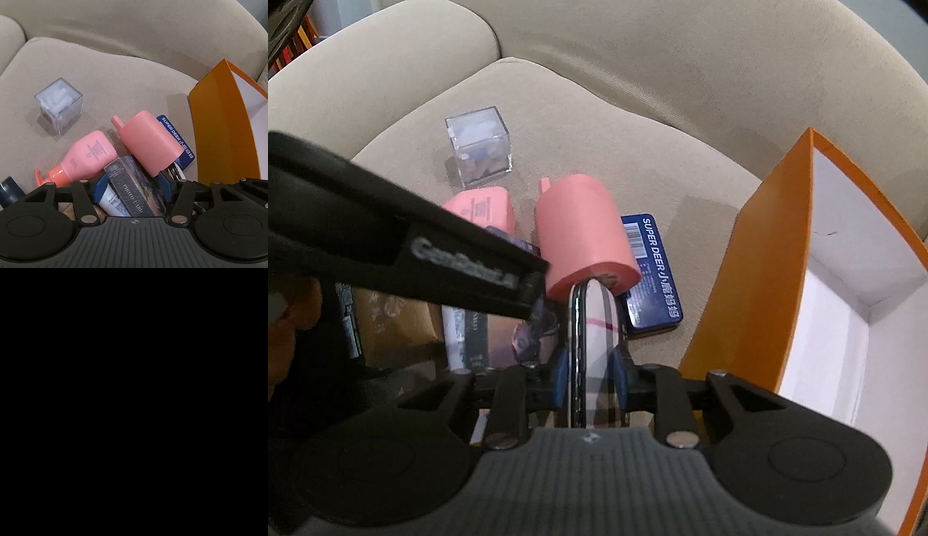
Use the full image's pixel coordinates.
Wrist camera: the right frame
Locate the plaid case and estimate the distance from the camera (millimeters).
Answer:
(593, 330), 115 millimeters

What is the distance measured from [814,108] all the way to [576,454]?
13.63 inches

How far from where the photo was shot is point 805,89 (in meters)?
0.21

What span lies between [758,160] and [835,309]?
173 millimetres

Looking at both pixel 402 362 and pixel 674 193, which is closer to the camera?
pixel 402 362

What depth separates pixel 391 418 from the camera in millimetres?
52

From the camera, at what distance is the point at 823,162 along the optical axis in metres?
0.15

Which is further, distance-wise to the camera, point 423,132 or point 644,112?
point 644,112

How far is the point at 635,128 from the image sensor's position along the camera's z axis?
0.26 meters

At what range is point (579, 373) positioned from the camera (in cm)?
10.6

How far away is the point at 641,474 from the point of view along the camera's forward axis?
0.142 feet

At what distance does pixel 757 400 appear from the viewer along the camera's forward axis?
0.07 metres

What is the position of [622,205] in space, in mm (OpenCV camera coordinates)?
(20, -45, 210)

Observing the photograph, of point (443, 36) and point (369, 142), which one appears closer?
point (369, 142)

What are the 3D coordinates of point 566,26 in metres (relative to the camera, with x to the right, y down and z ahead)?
(-0.031, -0.285, 0.272)

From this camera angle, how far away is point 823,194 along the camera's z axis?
0.17 m

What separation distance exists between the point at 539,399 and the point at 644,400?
0.03m

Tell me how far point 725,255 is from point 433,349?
19.9 centimetres

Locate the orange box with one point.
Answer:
[755, 288]

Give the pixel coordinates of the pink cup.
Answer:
(586,231)

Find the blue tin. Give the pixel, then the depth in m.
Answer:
(651, 272), 0.182 m
